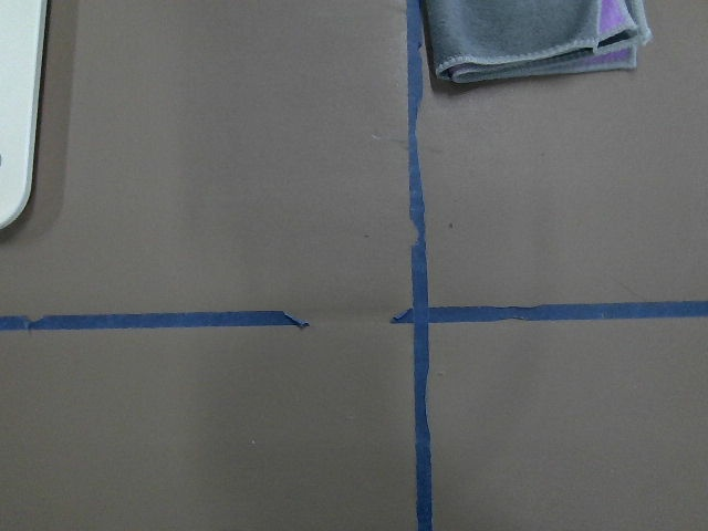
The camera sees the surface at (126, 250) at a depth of 0.350 meters.
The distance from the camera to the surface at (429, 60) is 0.341 meters.
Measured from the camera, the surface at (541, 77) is 0.334 meters away.
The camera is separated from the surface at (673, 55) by 0.328 meters.
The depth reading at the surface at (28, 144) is 0.351 meters.
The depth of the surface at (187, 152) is 0.351 meters.
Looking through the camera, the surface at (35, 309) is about 0.353 meters away.
